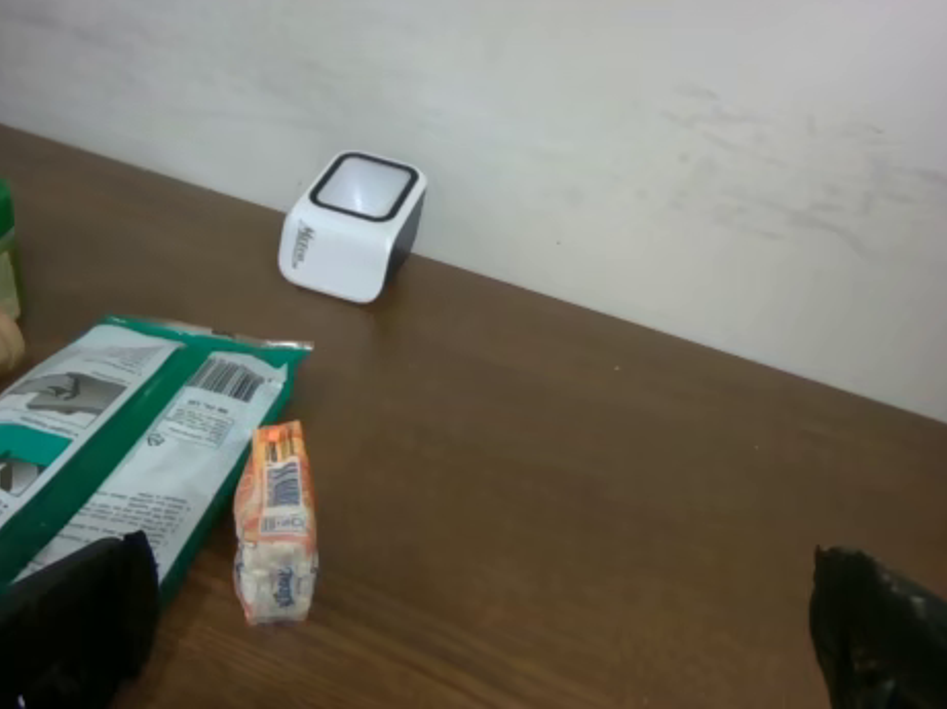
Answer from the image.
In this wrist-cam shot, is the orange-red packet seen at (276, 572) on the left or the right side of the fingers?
left
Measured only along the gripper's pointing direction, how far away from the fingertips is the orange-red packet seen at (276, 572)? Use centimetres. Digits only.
12.7
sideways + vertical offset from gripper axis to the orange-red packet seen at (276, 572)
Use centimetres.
left by 7.6, then down by 12.1
